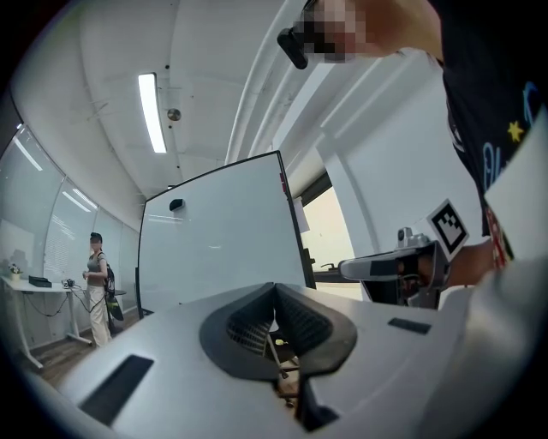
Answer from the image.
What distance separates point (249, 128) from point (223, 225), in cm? 75.0 cm or so.
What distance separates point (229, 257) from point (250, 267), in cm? 11.4 cm or so.
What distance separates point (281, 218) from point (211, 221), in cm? 37.8 cm or so.
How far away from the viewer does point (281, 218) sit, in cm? Estimated at 59.6 cm.
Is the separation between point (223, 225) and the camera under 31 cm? no
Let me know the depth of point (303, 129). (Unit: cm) That's 88.6 cm.
